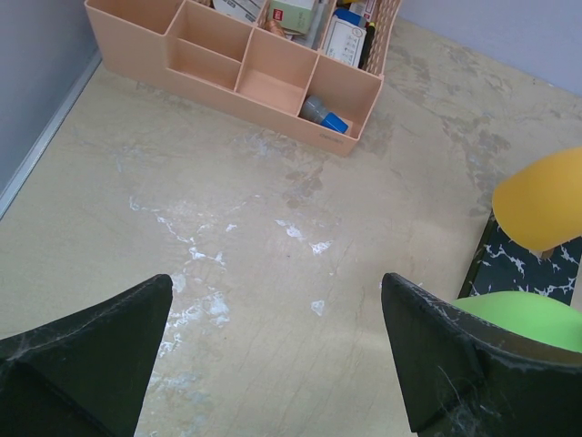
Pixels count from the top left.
Input: Camera distance of the spot at x=131, y=225?
Output: 378mm
Input: Please compare the spot at x=466, y=120 and the spot at x=271, y=309 and say which is nearer to the camera.
Output: the spot at x=271, y=309
Input: I want to know how far the spot at x=330, y=321 is from the camera.
Output: 398mm
Input: how far away is the spot at x=11, y=299 from the camera in this shot
Output: 329mm
Input: Could you tell me how far apart the spot at x=330, y=321 and the spot at x=351, y=142 really are?
Output: 220mm
Input: What's the distance between the spot at x=11, y=299 and the spot at x=131, y=225?
Output: 124mm
